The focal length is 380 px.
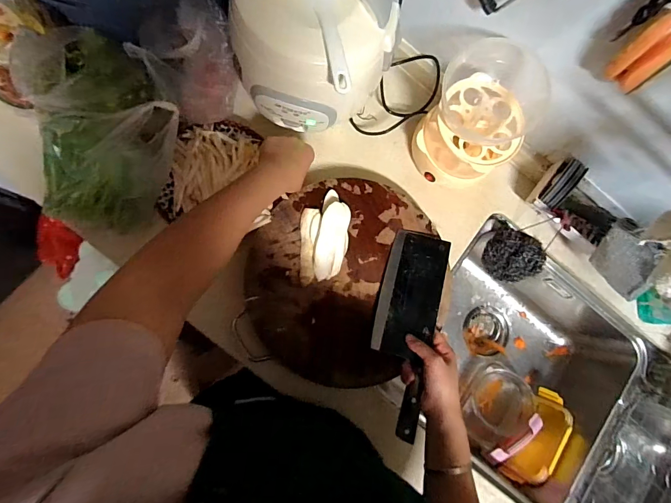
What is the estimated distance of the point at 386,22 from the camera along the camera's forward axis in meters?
0.475

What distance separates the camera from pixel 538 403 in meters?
0.768

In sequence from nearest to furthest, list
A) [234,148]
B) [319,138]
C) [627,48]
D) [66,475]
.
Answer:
[66,475] → [627,48] → [234,148] → [319,138]

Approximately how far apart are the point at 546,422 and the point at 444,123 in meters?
0.630

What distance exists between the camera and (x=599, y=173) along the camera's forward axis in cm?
60.2

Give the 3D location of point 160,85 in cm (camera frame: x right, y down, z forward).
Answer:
(-22.4, -21.6, 49.4)

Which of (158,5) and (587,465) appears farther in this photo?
(587,465)

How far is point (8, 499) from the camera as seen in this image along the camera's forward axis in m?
0.190

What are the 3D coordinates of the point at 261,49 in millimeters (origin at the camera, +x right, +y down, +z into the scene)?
(-94, -260, 483)

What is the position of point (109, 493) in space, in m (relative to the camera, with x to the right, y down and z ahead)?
(-0.124, 0.133, 0.218)

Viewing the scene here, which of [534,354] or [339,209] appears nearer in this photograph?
[339,209]

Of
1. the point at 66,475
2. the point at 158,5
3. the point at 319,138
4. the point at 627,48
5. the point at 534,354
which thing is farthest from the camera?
the point at 534,354

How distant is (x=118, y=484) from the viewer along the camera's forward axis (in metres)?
0.224

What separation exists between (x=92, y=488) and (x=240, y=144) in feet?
1.580

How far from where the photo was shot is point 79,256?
1.173m

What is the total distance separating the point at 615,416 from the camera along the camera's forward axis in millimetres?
684

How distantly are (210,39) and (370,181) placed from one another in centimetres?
30.3

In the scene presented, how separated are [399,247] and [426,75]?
0.321 metres

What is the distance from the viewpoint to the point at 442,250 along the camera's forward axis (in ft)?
1.937

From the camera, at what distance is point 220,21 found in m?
0.502

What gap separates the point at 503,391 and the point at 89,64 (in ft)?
3.002

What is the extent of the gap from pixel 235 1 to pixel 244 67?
0.082 meters

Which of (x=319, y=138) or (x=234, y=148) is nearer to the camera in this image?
(x=234, y=148)
